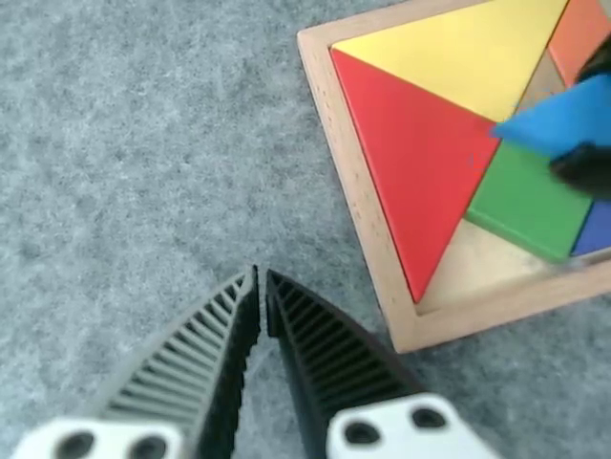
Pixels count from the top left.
Q1. Depth reading at the surface at (206,44) in inches? Roughly is fine.
A1. 6 inches

Q2. Camera-to-surface at (359,208) range in inches? Roughly is fine.
A2. 5 inches

Q3. How far is it from the surface at (206,44) over to the surface at (527,122) in inches? Roughly is fine.
A3. 4 inches

Q4. What's the camera depth reading for the surface at (121,229) in inches? Roughly is fine.
A4. 5 inches

Q5. Calculate the distance from the surface at (415,248) to the surface at (121,229). Answer in inches. Roughly is fine.
A5. 4 inches

Q6. For this image, determine the depth of the surface at (334,178). Answer in inches. Roughly is fine.
A6. 5 inches

Q7. Now find how far the surface at (359,208) is from the surface at (149,147). Answer in inches. Roughly is fine.
A7. 3 inches

